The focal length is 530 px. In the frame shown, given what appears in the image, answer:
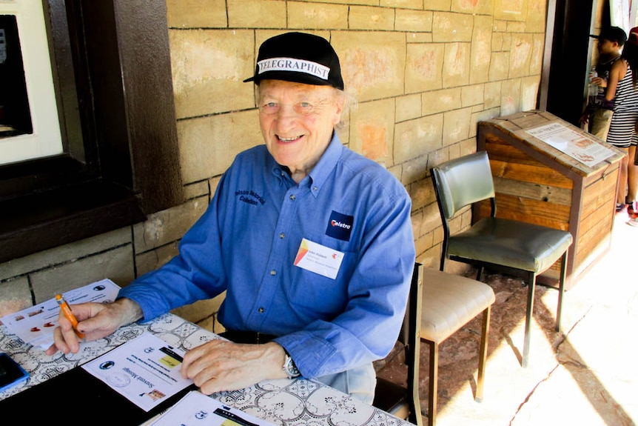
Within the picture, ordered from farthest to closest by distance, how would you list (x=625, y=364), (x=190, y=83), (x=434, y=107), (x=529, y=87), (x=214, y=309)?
(x=529, y=87) → (x=434, y=107) → (x=625, y=364) → (x=214, y=309) → (x=190, y=83)

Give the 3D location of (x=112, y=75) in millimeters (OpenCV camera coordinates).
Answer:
(-629, -417, 1604)

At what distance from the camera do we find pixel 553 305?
137 inches

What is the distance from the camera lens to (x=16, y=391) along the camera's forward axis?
3.60ft

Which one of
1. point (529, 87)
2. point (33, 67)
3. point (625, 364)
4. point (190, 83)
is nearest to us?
point (33, 67)

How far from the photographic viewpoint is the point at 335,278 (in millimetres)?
1426

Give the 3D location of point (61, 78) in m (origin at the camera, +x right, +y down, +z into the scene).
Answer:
(-0.79, -0.42, 1.63)

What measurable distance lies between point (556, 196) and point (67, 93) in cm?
299

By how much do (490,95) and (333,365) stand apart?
328 centimetres

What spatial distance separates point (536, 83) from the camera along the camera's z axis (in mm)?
4668

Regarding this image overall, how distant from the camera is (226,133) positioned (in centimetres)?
205

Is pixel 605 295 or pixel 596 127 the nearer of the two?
pixel 605 295

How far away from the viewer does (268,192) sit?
1579 millimetres

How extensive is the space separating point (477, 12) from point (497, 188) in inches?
47.9

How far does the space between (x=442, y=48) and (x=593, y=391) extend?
6.96 ft

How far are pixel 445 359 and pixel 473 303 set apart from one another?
68 cm

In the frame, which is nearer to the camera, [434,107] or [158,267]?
[158,267]

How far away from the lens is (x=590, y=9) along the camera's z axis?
188 inches

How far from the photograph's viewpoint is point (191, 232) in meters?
1.65

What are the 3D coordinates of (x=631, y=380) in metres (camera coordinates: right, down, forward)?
(1.58, 0.85, 2.67)

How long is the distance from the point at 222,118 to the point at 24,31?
28.1 inches

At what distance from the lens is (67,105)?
1659 mm
